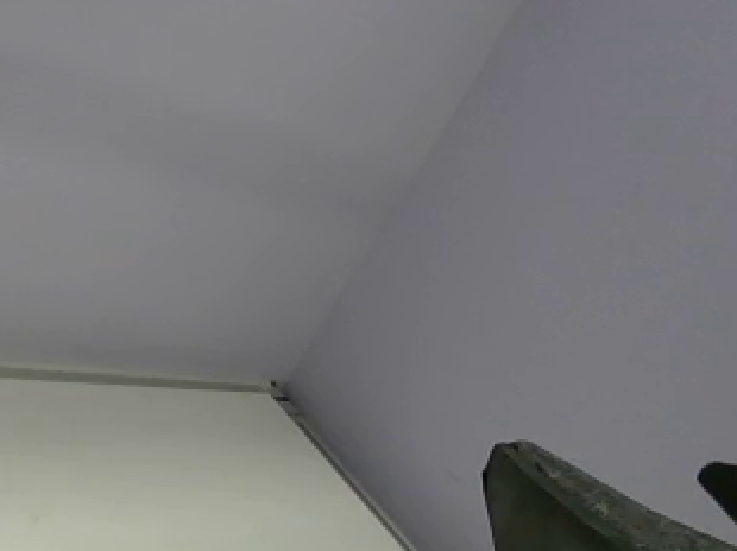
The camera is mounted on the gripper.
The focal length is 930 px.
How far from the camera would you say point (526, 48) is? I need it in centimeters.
97.2 centimeters.

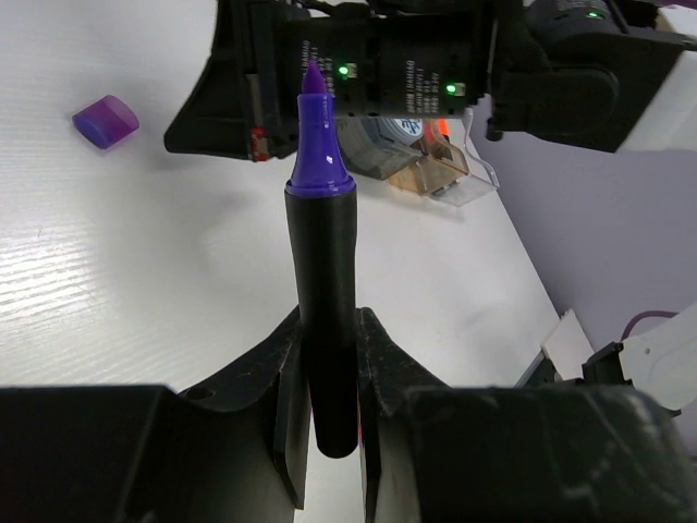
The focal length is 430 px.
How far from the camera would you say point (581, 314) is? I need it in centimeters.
76.1 centimeters.

